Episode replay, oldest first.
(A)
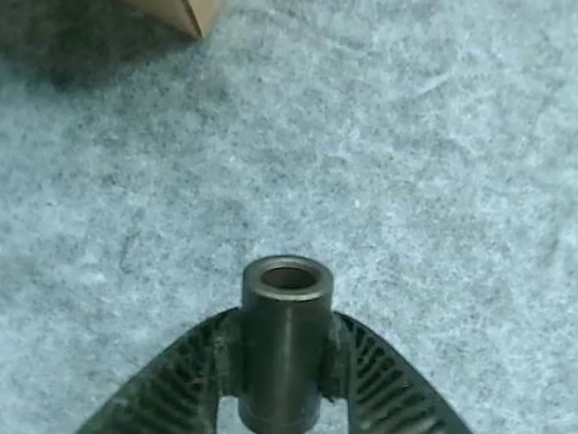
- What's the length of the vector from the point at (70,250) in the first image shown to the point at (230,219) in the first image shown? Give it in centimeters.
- 4.4 centimetres
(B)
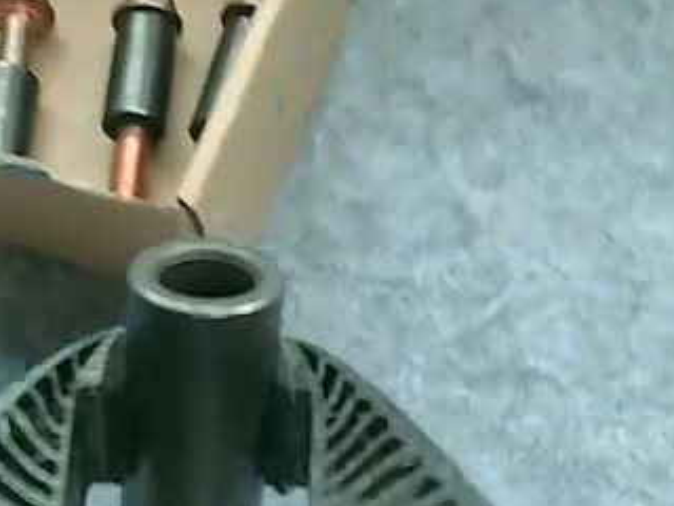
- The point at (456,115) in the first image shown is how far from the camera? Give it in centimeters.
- 15.2 centimetres
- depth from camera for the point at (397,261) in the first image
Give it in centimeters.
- 15.1 centimetres
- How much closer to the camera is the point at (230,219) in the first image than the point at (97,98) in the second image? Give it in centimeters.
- 11.8 centimetres
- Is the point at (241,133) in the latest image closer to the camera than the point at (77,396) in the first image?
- no
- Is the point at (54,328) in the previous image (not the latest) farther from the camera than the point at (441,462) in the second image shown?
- yes
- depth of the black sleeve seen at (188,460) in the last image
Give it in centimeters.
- 11.2 centimetres
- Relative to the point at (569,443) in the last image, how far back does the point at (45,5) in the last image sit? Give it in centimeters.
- 5.0 centimetres
